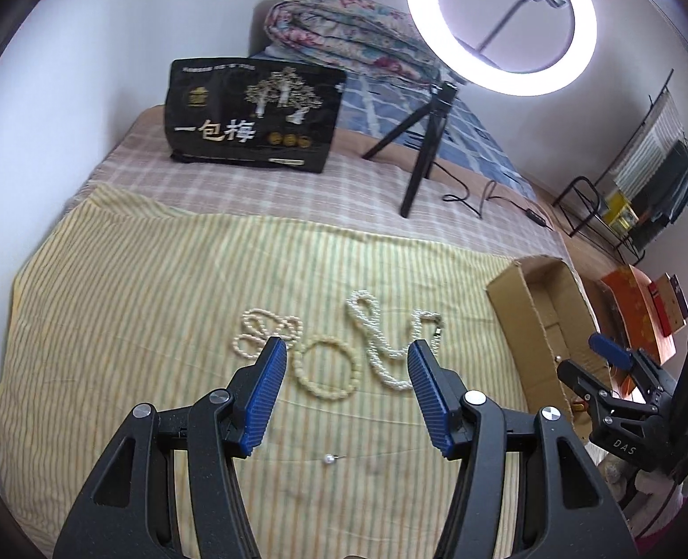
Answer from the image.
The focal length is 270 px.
Q: Does the camera see point (x=376, y=467) at a greater distance than point (x=246, y=259)? True or false?
A: False
Q: is point (x=289, y=215) further away than 7 inches from cam
True or false?
A: True
Q: Check whether the distance from the camera to point (x=244, y=281) is below 6 inches. True or false?
A: False
Q: Estimate the camera's range to point (x=363, y=272). In inches, please.
A: 11.5 inches
Q: What distance separates point (x=559, y=389) from the camera (inches)?
A: 8.2 inches
Q: Camera-to-point (x=411, y=273) range (inches)?
A: 12.1 inches
